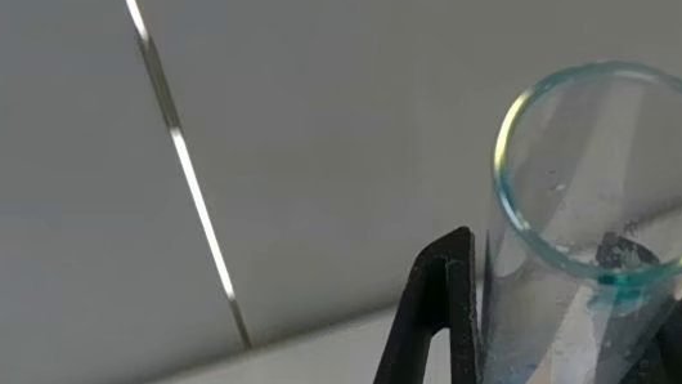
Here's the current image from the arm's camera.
Operator: Find the distance between the spot at pixel x=151, y=178 and the camera. Use inches.
Robot: 14.0 inches
Operator: Find the distance between the spot at pixel x=12, y=28 and the camera. Use inches.
Robot: 11.7 inches
Operator: Find the distance between the spot at pixel x=54, y=146 and the camera. Use inches.
Robot: 13.1 inches
Operator: Find the distance between the spot at pixel x=489, y=129 and the camera. Use inches.
Robot: 15.4 inches
Operator: Find the distance between the spot at pixel x=97, y=289 and the camera. Use inches.
Robot: 15.4 inches
